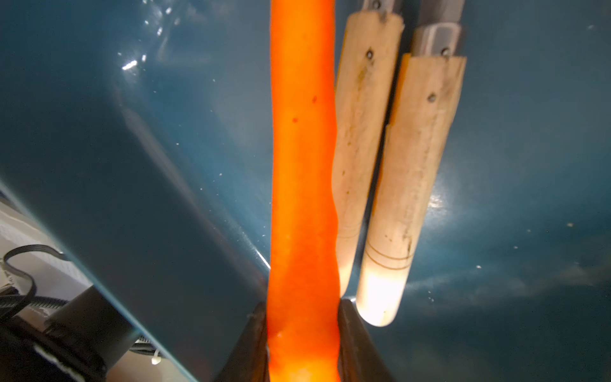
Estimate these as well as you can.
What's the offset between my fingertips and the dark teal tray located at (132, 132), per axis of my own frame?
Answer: left: 4.3 in, up: 2.3 in and forward: 2.8 in
